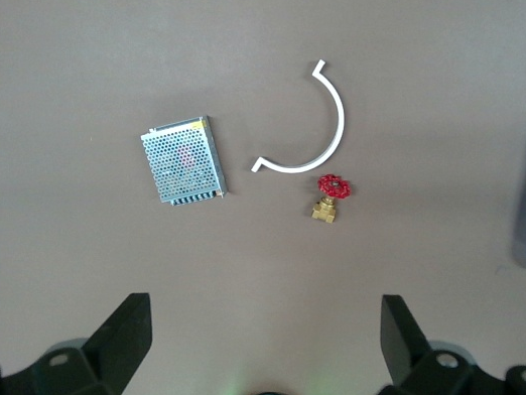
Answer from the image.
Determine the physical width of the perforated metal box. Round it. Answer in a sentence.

I'd put it at 10 cm.

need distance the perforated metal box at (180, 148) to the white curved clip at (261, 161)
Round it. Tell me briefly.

Roughly 12 cm in a straight line.

